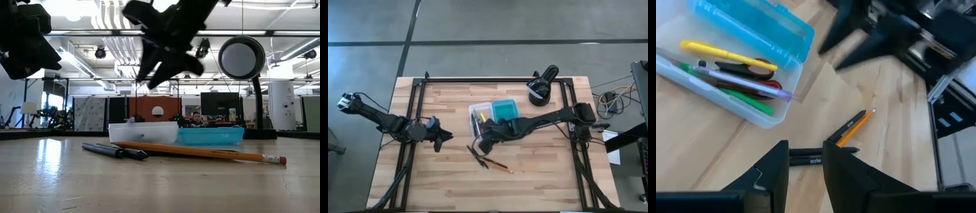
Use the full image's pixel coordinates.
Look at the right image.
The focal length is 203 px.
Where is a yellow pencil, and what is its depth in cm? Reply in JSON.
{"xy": [721, 56], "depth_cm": 28.2}
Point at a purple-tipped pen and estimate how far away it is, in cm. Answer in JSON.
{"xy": [749, 84], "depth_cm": 27.1}
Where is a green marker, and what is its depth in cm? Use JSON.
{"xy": [739, 96], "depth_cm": 27.2}
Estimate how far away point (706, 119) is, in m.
0.255
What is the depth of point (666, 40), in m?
0.284
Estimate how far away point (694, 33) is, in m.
0.316
